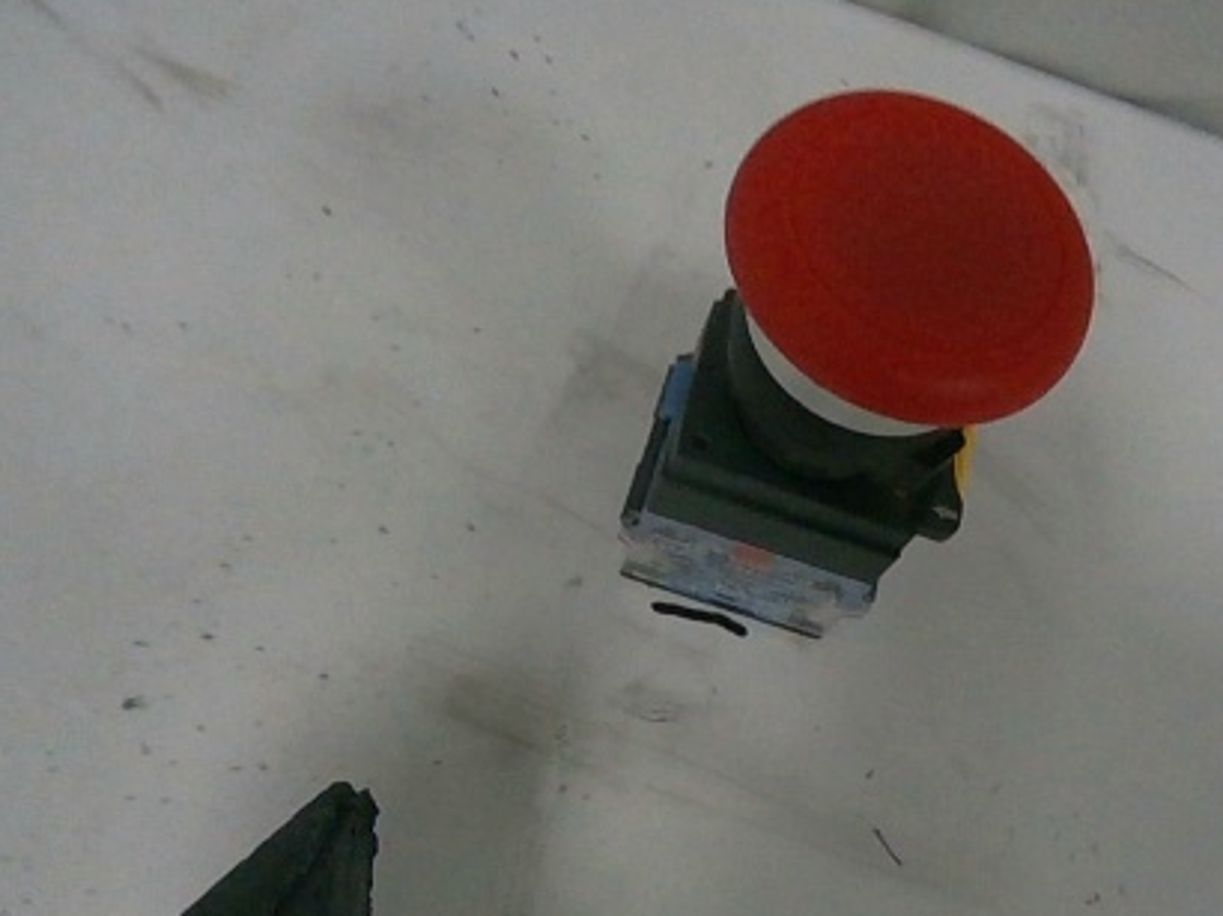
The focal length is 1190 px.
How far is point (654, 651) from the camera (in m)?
0.172
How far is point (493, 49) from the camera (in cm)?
20.8
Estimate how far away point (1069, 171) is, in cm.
22.7
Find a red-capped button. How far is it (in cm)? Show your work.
Location: (908, 255)
Edges: (778, 126), (1044, 392)
Size in pixels = √((1044 - 778)² + (392 - 126)²) = 376 px
Physical size ≈ 3.7 cm
Distance from the camera = focal length · physical size / size in pixels = 1190 · 3.7 / 376 = 11.7 cm
